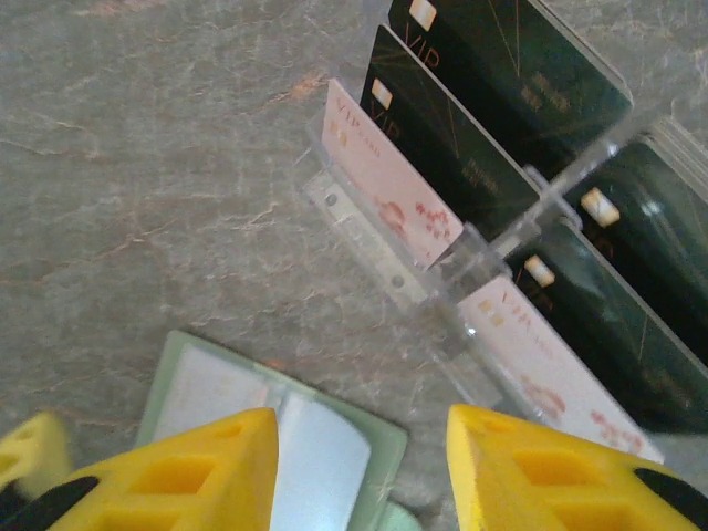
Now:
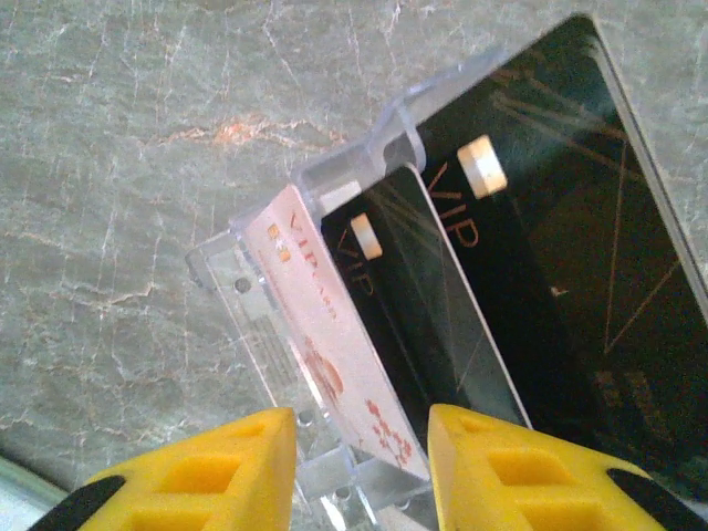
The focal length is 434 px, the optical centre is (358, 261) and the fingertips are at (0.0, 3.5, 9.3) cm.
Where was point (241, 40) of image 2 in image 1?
[294, 29]
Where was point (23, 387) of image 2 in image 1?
[210, 294]
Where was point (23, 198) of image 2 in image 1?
[188, 173]
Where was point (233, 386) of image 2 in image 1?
[341, 257]
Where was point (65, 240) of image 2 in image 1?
[216, 191]
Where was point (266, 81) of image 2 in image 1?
[314, 48]
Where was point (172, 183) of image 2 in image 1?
[271, 133]
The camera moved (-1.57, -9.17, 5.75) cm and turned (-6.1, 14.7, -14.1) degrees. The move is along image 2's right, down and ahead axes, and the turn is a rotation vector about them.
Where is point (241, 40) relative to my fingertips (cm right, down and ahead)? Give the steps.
Match in image 1: (294, 29)
Lens distortion: small
Corrected for the turn = (294, 29) rotated by (6.1, -14.7, 14.1) degrees = (240, -75)
Parallax in y = -75 − 40 = -115 px
Pixels from centre = -75 − 261 = -336 px
Depth = (focal length × move down − pixels from centre × move ahead) ÷ parallax = (434 × (-9.17) − (-336) × 5.75) ÷ (-115) = (-3979.78 − (-1932)) ÷ (-115) = -2047.78 ÷ (-115) = 17.8 cm
Right of the camera = (x − centre x) × depth ÷ focal length = (241 − 358) × 17.8 ÷ 434 = -4.8 cm
Down from the camera = (y − centre y) × depth ÷ focal length = (40 − 261) × 17.8 ÷ 434 = -9.1 cm
Offset = (right, down, depth) − fingertips = (-4.8, -9.1, 17.8) − (0.0, 3.5, 9.3) = (-4.8, -12.6, 8.5) cm
Would closing now pinch that exact spot? no
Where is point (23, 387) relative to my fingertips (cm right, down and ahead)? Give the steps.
Match in image 1: (210, 294)
Lens distortion: small
Corrected for the turn = (210, 294) rotated by (6.1, -14.7, 14.1) degrees = (73, 192)
Parallax in y = 192 − 387 = -195 px
Pixels from centre = 192 − 261 = -69 px
Depth = (focal length × move down − pixels from centre × move ahead) ÷ parallax = (434 × (-9.17) − (-69) × 5.75) ÷ (-195) = (-3979.78 − (-396.75)) ÷ (-195) = -3583.03 ÷ (-195) = 18.4 cm
Right of the camera ≈ -14.4 cm
Down from the camera ≈ 5.4 cm
Offset = (right, down, depth) − fingertips = (-14.4, 5.4, 18.4) − (0.0, 3.5, 9.3) = (-14.4, 1.9, 9.1) cm
Would closing now pinch that exact spot? no
